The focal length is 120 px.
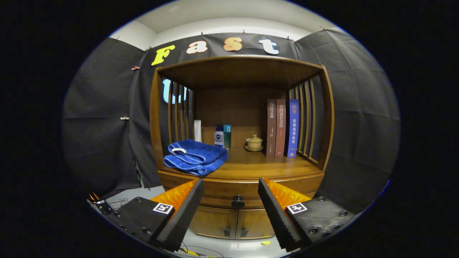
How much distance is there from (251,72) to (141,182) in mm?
1640

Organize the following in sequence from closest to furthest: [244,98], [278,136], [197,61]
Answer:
[197,61]
[278,136]
[244,98]

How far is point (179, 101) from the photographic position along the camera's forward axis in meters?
0.478

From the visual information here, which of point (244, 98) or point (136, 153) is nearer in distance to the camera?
point (244, 98)

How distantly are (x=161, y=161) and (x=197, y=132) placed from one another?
26.7cm

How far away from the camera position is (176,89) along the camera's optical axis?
422 millimetres

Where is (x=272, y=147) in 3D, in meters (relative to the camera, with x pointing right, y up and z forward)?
(0.165, -0.060, 0.456)

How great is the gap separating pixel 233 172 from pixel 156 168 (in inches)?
46.72

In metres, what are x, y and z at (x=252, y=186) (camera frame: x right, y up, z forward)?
(0.053, -0.158, 0.277)

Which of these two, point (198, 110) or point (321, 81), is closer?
point (321, 81)

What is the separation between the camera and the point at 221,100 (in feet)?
1.987

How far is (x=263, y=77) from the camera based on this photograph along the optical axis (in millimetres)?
402

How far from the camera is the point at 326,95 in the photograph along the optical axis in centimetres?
25.0

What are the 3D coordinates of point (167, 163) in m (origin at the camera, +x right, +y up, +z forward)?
(-0.214, -0.111, 0.337)

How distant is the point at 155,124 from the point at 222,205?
0.349m

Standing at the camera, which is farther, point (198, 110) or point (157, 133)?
point (198, 110)

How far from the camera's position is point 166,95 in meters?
0.941

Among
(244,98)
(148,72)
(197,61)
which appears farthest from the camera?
(148,72)

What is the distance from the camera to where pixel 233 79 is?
0.438 meters

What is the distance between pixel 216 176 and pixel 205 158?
6.6 centimetres

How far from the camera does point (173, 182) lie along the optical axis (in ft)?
0.996

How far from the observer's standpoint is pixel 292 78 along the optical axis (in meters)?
0.364

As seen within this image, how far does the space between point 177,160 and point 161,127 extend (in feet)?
2.799
